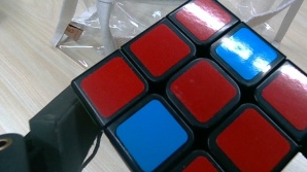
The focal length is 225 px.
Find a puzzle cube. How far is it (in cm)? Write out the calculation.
Pixel: (201, 96)
Edge pixels: (127, 165), (281, 54)
Apparent size = √((281 − 127)² + (165 − 54)²) = 190 px
Actual size ≈ 4.9 cm
Distance = focal length × actual size / apparent size = 225 × 4.9 / 190 = 5.8 cm
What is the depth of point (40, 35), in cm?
30.8
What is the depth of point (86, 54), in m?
0.294
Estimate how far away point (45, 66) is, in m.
0.283
